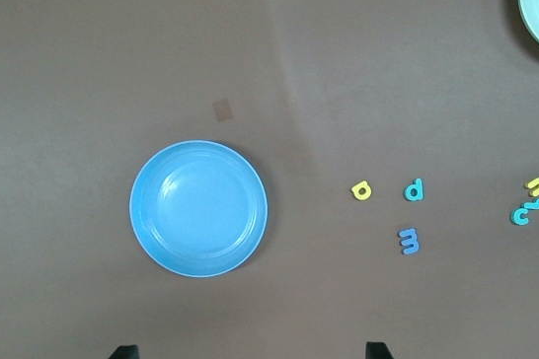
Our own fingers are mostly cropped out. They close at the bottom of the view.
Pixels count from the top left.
Q1. How far is the blue plate at [197, 196] displaced sideways from the gripper fingers in mm?
A1. 109 mm left

Q2. Give the along-axis distance from the fingertip plane to the blue plate at [197, 196]. (Unit: mm)
A2. 406 mm

